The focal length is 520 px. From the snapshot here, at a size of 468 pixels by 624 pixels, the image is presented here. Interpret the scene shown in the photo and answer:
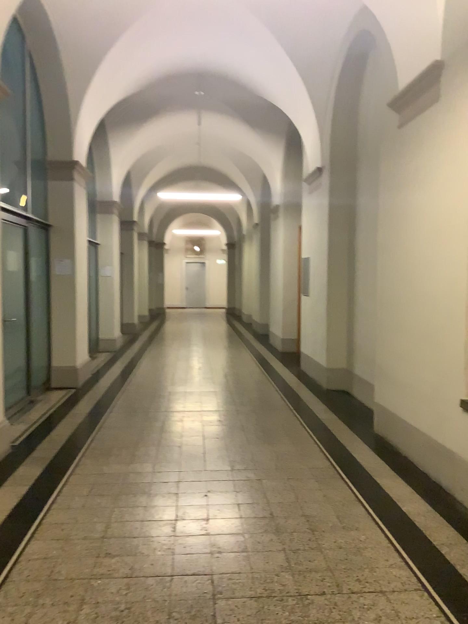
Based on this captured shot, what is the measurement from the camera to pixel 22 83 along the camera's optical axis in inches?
176

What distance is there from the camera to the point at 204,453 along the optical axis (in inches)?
171

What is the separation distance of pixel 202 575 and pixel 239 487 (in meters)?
1.10

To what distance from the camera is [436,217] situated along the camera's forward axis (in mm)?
3803

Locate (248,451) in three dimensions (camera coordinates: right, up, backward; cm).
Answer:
(13, -124, -442)

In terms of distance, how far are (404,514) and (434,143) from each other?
2.62 m

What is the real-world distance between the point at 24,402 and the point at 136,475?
172 centimetres

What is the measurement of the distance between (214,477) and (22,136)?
3395 millimetres

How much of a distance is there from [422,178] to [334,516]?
261 cm

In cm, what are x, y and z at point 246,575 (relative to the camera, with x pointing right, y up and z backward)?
(7, -134, -258)

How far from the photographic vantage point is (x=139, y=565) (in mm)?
2656

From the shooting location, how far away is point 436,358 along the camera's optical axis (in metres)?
3.78

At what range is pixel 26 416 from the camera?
4.62 metres

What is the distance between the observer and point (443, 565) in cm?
268

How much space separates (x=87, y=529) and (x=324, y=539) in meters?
1.37

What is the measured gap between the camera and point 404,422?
4.44 metres

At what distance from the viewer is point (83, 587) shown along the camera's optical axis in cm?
247

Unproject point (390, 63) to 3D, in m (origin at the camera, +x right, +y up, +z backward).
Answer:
(1.42, 2.18, -4.68)
